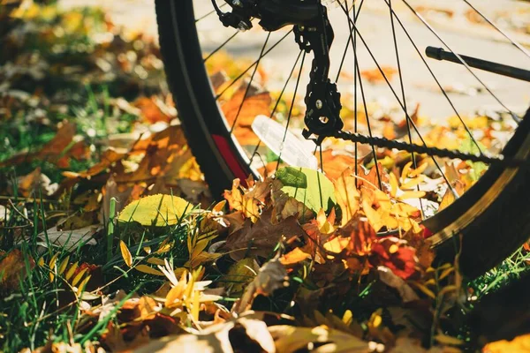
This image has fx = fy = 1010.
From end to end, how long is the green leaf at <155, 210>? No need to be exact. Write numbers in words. nine centimetres
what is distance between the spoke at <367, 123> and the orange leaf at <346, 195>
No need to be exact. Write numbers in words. nine centimetres
